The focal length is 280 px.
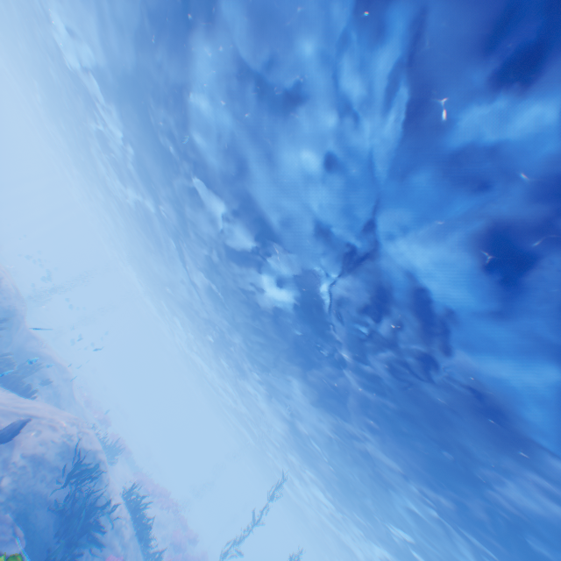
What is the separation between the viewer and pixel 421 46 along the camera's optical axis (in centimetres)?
534

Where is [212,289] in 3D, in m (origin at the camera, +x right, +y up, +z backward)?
(-5.18, -0.70, -21.41)

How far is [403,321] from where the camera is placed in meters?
8.93

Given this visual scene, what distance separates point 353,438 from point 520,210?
1452cm

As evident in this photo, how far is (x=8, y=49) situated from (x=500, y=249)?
5628 centimetres

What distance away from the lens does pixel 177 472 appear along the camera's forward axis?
7150 centimetres

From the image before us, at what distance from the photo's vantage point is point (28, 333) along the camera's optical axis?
1593 centimetres

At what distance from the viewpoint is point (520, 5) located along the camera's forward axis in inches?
167

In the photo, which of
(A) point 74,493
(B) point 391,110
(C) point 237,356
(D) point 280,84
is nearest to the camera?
(B) point 391,110

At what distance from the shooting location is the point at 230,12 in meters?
8.14

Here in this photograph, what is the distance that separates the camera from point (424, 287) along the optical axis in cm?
778

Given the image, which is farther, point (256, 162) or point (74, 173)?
point (74, 173)

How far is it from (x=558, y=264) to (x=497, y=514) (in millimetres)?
10103

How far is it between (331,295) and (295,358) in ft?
22.0

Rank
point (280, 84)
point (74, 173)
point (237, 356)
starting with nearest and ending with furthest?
point (280, 84) < point (237, 356) < point (74, 173)

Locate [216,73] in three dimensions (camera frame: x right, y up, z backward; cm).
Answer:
(-225, 724, -980)

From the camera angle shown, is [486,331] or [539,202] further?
[486,331]

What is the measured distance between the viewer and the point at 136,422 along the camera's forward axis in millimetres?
57219

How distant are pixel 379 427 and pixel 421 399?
398 cm

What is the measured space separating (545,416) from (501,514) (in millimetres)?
5687

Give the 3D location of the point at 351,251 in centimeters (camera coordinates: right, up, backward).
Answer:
(232, 95, -912)

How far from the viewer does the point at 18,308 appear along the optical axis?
14547 millimetres

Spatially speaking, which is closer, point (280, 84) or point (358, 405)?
point (280, 84)
